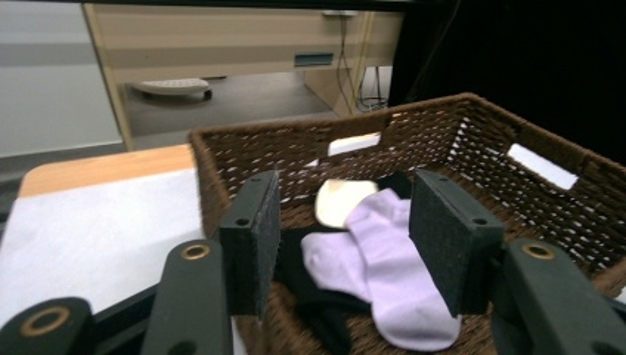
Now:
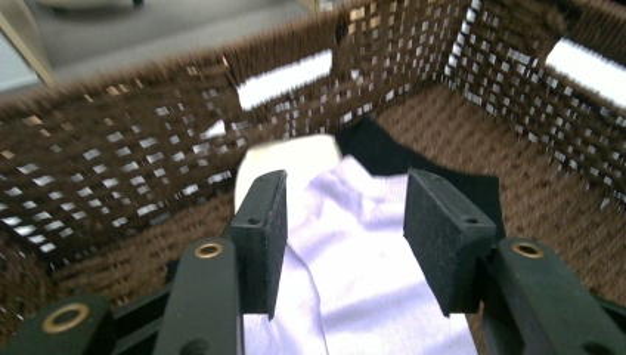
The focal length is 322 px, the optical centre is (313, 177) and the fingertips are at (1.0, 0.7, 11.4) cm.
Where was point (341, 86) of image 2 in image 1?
[383, 154]
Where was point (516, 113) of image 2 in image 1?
[494, 187]
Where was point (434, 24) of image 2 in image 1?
[441, 128]
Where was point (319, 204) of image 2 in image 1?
[367, 213]
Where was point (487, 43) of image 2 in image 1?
[474, 143]
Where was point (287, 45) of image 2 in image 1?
[359, 124]
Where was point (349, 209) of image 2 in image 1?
[384, 215]
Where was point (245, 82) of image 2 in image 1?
[334, 140]
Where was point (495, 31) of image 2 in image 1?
[478, 137]
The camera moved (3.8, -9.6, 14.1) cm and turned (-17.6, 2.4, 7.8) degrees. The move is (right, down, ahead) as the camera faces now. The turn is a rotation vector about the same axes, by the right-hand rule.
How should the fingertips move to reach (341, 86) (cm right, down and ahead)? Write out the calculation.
In image 1: (383, 154)
Lens distortion: small
Without the rotation = (383, 154) rotated by (17.6, -2.4, -7.8) degrees = (363, 41)
Shift in y = 41 - 86 = -45 px
Pixels from centre = 41 - 177 = -136 px
Depth = (focal length * move down - pixels from centre * move ahead) / shift = (322 * (-9.6) - (-136) * 14.1) / (-45) = (-3091.2 - (-1917.6)) / (-45) = -1173.6 / (-45) = 26.1 cm
Right of the camera = (x - centre x) * depth / focal length = (341 - 313) * 26.1 / 322 = 2.3 cm
Down from the camera = (y - centre y) * depth / focal length = (86 - 177) * 26.1 / 322 = -7.4 cm
Offset = (right, down, depth) - fingertips = (2.3, -7.4, 26.1) - (1.0, 0.7, 11.4) = (1.3, -8.1, 14.7) cm
Between the fingers? no
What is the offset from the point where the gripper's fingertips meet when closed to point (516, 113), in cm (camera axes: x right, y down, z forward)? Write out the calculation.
In image 1: (494, 187)
Lens distortion: small
Without the rotation = (494, 187) rotated by (17.6, -2.4, -7.8) degrees = (478, 62)
Shift in y = 62 - 113 = -51 px
Pixels from centre = 62 - 177 = -115 px
Depth = (focal length * move down - pixels from centre * move ahead) / shift = (322 * (-9.6) - (-115) * 14.1) / (-51) = (-3091.2 - (-1621.5)) / (-51) = -1469.7 / (-51) = 28.8 cm
Right of the camera ~ 18.3 cm
Down from the camera ~ -5.8 cm
Offset = (right, down, depth) - fingertips = (18.3, -5.8, 28.8) - (1.0, 0.7, 11.4) = (17.3, -6.5, 17.4) cm
Between the fingers? no
